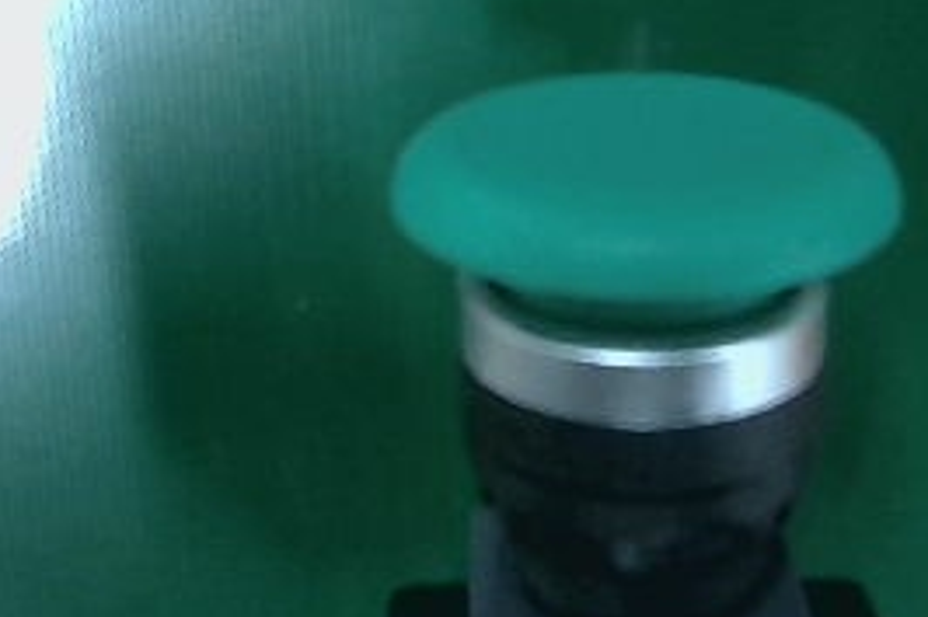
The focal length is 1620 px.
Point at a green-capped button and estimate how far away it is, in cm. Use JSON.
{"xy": [654, 200], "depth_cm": 12.8}
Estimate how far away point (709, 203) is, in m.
0.127
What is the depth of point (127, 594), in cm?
17.1
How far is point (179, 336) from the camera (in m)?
0.167
